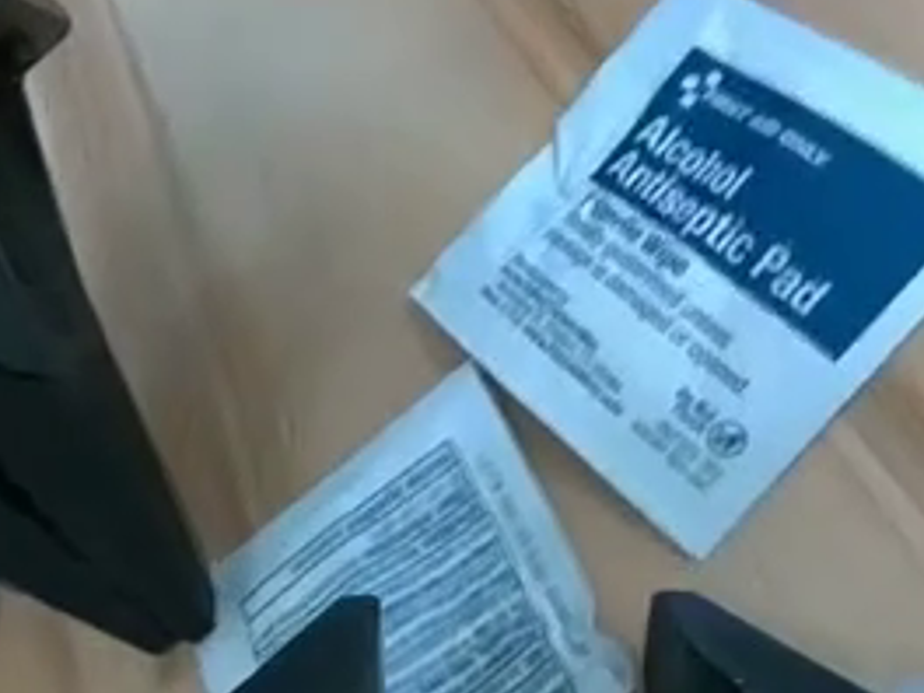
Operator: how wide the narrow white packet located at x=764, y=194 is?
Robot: Just about 1.9 inches.
